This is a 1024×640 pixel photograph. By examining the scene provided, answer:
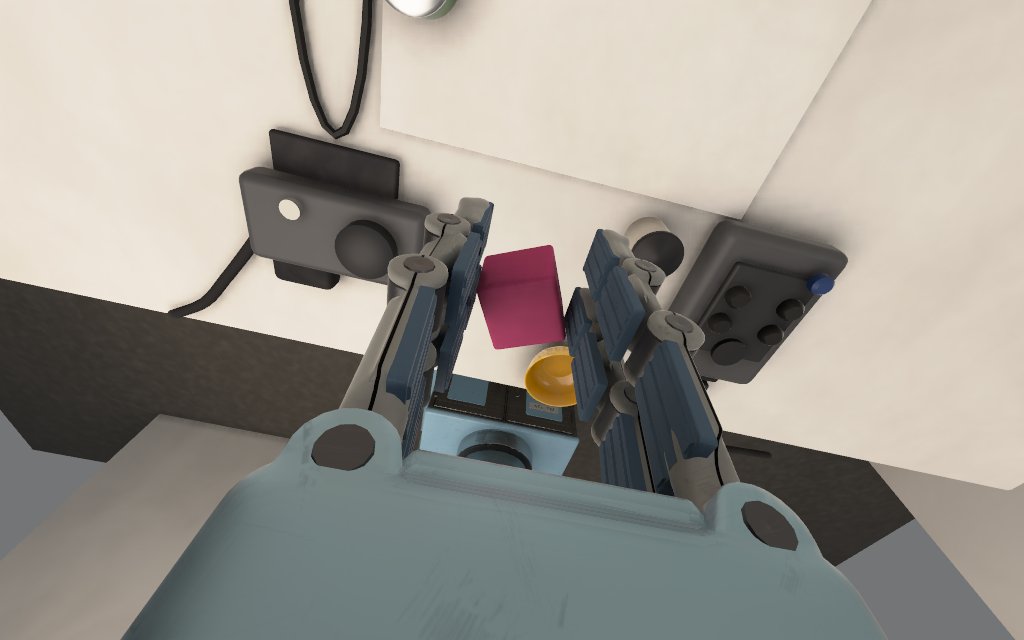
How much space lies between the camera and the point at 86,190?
1.615 ft

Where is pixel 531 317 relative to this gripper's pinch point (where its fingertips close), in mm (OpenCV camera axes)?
(1, 11, 10)

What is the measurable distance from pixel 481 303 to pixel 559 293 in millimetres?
34

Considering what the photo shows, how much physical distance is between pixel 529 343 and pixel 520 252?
0.138 ft

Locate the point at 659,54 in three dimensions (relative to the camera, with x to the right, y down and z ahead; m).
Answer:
(0.145, -0.262, 0.370)

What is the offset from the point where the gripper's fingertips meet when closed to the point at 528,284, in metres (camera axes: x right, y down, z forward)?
(-0.001, -0.002, 0.001)

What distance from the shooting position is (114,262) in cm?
55.3

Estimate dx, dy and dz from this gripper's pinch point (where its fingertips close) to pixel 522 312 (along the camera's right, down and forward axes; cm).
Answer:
(-0.3, 0.9, 0.9)

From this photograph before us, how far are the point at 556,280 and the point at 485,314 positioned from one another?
0.033 metres

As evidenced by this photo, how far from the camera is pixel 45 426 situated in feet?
6.872

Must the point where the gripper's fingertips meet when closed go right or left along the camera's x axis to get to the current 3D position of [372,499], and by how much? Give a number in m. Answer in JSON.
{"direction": "left", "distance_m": 0.024}

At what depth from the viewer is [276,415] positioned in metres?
1.914

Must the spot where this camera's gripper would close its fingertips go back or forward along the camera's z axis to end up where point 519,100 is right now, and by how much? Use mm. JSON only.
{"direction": "forward", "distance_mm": 251}

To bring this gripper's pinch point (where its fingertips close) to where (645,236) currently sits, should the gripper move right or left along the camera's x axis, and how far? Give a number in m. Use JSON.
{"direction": "right", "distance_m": 0.142}

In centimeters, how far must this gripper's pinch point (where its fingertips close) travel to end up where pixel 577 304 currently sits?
2.4

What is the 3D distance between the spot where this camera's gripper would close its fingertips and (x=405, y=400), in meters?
0.089

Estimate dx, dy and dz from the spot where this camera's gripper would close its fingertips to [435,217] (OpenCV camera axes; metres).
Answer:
(-0.032, -0.021, -0.027)

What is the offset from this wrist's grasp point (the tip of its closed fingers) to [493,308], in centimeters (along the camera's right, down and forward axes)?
(-1.5, 0.7, 0.8)

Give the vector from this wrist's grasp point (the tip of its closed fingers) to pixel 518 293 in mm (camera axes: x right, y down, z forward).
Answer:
(-5, 1, 4)

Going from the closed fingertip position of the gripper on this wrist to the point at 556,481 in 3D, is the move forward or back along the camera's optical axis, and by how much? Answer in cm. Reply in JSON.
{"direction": "back", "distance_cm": 9.1}
